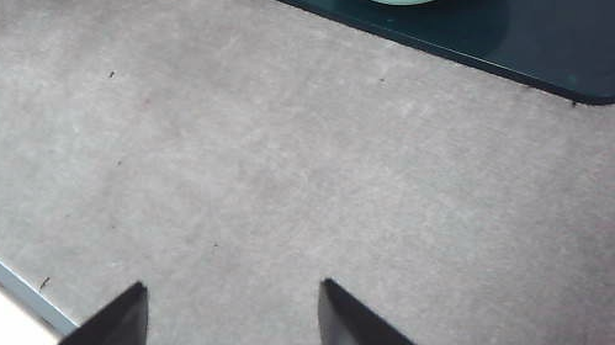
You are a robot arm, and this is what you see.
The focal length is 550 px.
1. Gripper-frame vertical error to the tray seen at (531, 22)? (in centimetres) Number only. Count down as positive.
-3
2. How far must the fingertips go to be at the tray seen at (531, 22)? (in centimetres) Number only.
29
